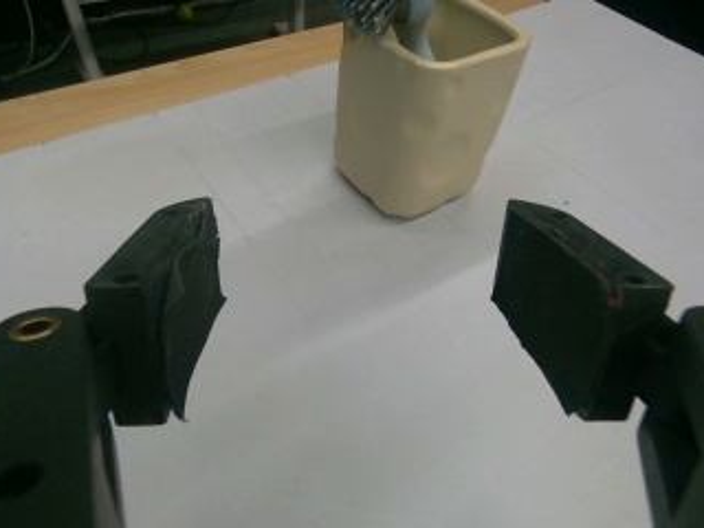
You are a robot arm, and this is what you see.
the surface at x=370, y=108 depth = 26.3 centimetres.
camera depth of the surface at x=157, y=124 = 35.1 centimetres.
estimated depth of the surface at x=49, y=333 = 6.9 centimetres.
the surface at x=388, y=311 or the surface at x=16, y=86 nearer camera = The surface at x=388, y=311.
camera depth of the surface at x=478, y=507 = 20.6 centimetres.
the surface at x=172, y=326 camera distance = 8.3 centimetres.
